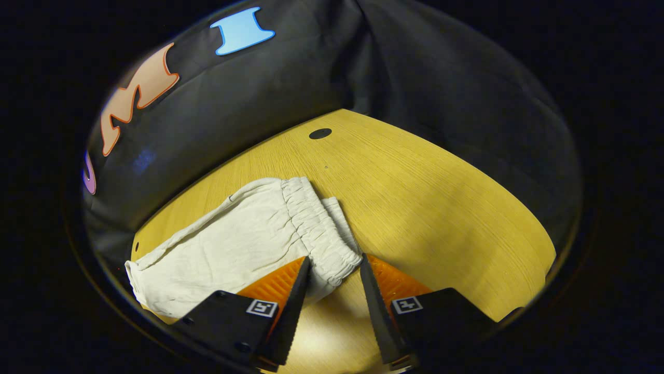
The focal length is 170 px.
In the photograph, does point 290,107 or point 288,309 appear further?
point 290,107

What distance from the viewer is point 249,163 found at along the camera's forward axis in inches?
14.19

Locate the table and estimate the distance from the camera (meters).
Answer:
(441, 182), 0.198 meters

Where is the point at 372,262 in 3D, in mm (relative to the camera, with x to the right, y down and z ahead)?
(33, 66, 122)

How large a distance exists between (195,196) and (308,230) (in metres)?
0.360

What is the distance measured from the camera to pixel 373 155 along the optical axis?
11.02 inches

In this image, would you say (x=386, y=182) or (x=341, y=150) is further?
(x=341, y=150)

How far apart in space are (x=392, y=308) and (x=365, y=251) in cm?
9.6

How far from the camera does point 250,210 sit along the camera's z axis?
217mm

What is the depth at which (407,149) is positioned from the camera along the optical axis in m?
0.270

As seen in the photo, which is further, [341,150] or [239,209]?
[341,150]

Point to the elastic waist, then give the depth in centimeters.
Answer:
[316,228], 16.4 centimeters

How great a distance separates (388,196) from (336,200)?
68 mm

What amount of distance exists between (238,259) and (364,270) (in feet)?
0.468

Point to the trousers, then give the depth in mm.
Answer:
(244, 244), 175 mm

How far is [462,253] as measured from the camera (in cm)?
12.2

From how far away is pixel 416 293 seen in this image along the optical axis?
0.072 metres

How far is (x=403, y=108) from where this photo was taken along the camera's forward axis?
505 mm

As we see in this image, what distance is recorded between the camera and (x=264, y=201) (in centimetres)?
22.2

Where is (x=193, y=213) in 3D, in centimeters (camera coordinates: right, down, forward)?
(-29.8, 5.6, 26.4)
